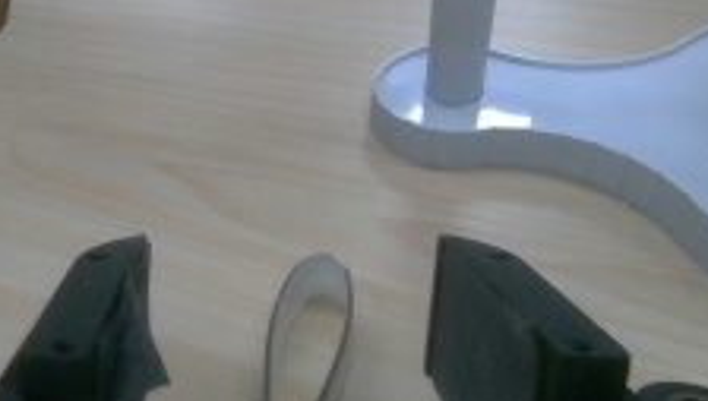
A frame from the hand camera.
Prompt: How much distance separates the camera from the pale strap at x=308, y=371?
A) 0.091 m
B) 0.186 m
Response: B)

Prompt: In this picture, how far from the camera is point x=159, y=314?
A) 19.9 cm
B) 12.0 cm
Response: A)

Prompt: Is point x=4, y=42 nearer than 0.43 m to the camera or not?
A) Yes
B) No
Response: A)

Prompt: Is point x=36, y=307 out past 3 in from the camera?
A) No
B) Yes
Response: B)

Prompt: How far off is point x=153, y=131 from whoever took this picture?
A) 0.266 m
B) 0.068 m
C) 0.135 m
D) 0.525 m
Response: A)

